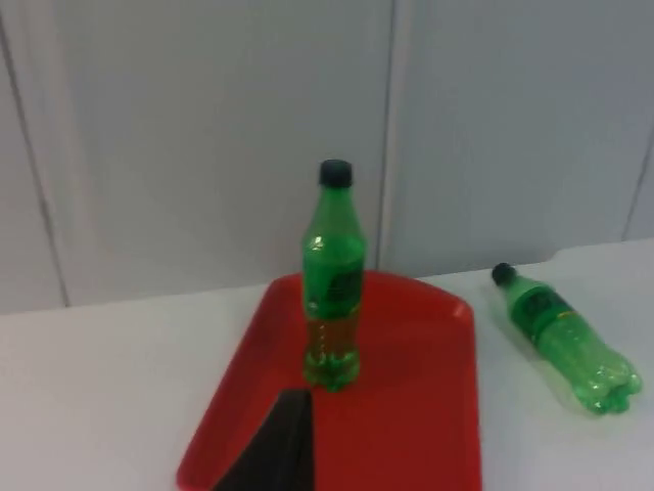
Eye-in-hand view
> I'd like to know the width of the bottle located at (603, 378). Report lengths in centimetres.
5.8 cm
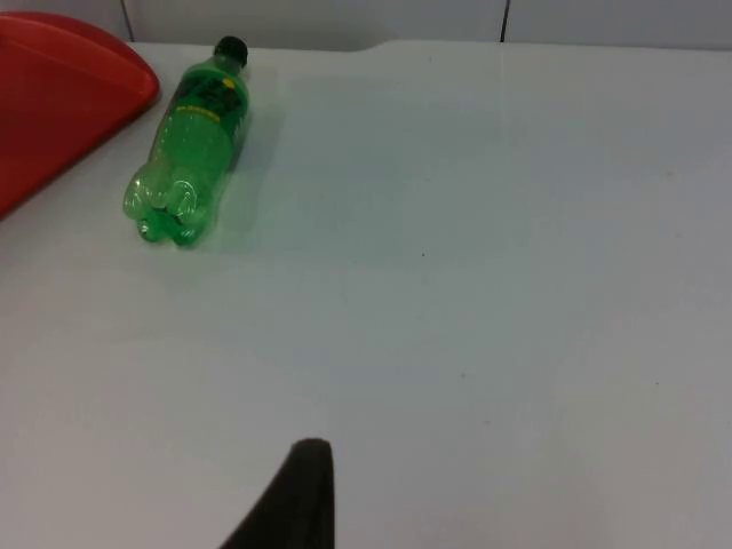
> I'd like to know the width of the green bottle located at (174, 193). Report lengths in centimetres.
5.9 cm
